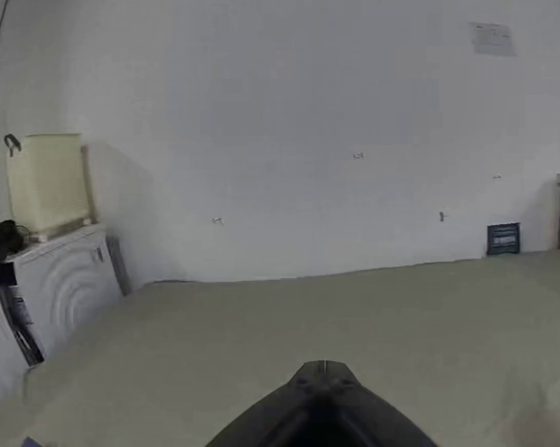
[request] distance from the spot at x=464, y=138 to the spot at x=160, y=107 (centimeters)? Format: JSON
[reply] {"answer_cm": 135.7}
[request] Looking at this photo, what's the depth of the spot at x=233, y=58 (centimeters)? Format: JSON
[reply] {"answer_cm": 114.1}
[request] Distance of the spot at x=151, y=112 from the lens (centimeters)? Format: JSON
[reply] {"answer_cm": 127.3}
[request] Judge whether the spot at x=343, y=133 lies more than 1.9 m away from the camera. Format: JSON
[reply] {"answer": false}
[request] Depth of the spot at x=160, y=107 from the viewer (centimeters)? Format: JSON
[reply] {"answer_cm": 125.7}
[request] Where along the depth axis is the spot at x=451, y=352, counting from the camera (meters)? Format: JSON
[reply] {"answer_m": 0.524}
